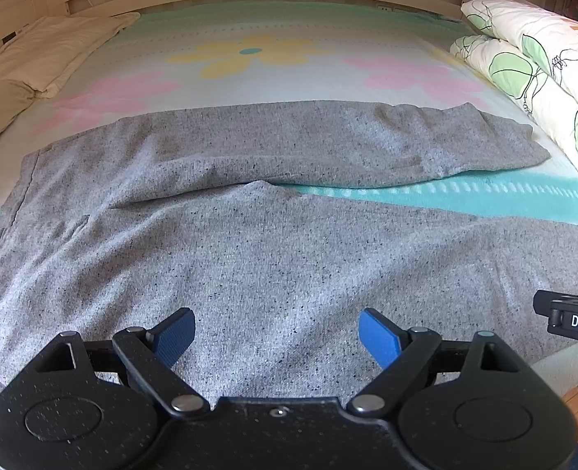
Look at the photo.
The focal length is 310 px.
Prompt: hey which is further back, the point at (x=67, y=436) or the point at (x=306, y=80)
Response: The point at (x=306, y=80).

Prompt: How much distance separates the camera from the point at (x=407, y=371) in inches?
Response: 2.9 in.

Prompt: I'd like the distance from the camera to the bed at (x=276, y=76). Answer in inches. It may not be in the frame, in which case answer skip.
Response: 19.6 in.

